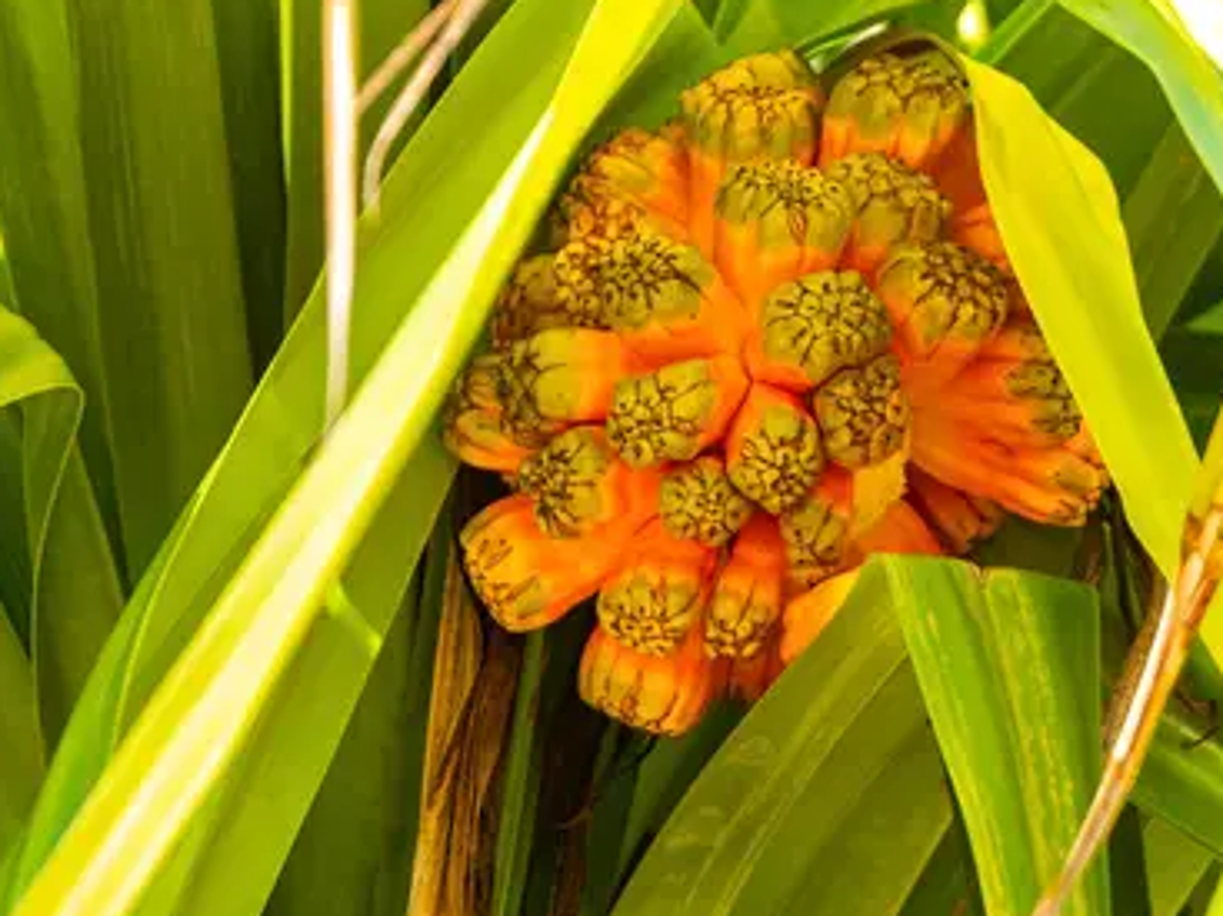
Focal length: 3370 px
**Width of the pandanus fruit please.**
Roughly 0.180 metres.

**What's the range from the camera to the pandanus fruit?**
Roughly 0.868 metres.

